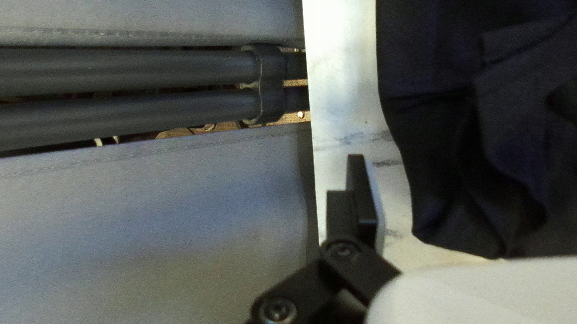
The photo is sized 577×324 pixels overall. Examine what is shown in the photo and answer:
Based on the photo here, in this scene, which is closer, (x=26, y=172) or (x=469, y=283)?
(x=469, y=283)

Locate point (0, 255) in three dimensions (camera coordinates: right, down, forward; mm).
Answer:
(-123, 40, 185)

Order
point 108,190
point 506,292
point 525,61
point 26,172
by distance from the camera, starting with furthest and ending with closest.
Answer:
point 108,190, point 26,172, point 525,61, point 506,292

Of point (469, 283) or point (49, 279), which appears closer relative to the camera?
point (469, 283)

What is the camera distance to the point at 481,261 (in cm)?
19.7

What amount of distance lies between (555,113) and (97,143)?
8.08 inches

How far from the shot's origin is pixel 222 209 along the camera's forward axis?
260 millimetres

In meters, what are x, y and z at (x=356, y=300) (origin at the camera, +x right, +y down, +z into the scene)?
(0.015, 0.032, 0.093)

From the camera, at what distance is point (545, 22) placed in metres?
0.14

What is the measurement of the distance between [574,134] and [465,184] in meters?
0.05

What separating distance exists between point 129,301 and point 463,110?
0.19 meters

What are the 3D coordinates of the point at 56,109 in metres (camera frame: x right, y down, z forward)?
(-0.101, -0.023, 0.190)

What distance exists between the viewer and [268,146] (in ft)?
0.93

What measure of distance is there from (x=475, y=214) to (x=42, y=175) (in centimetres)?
19.5

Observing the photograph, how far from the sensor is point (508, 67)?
5.88 inches

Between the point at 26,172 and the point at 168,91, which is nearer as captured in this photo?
the point at 26,172

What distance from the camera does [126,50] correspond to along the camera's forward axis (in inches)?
8.13

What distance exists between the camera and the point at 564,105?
0.509ft

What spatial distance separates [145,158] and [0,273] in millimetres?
81

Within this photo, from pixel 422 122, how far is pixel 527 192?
5.7 cm

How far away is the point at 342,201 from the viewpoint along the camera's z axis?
0.13 metres

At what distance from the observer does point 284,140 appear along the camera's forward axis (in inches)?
11.57

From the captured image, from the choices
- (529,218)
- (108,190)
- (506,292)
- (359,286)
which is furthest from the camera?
(108,190)
